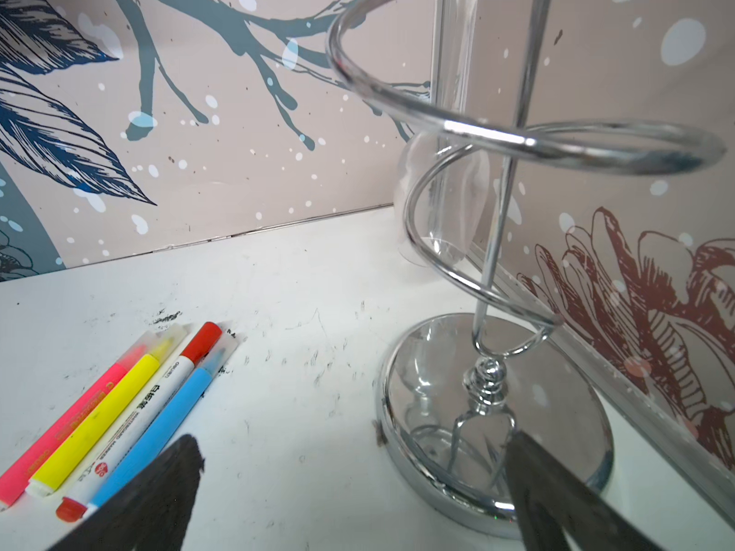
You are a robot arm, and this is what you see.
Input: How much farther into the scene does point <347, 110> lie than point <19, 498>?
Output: By about 25.1 centimetres.
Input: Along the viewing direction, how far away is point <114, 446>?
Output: 19.6 centimetres, roughly.
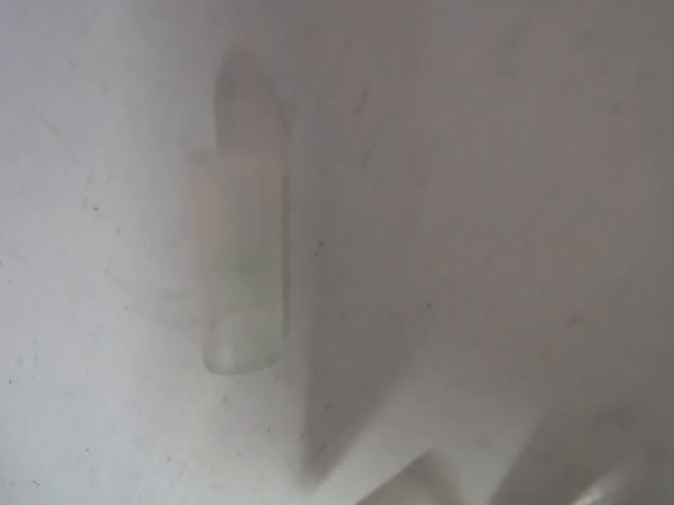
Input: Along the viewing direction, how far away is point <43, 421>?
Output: 16.5 centimetres, roughly.
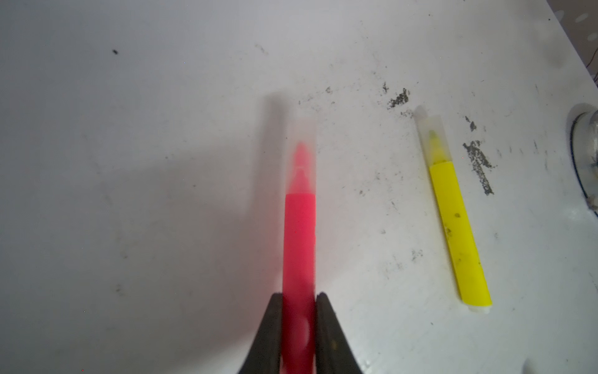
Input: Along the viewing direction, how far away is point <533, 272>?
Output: 17.3 centimetres, roughly.
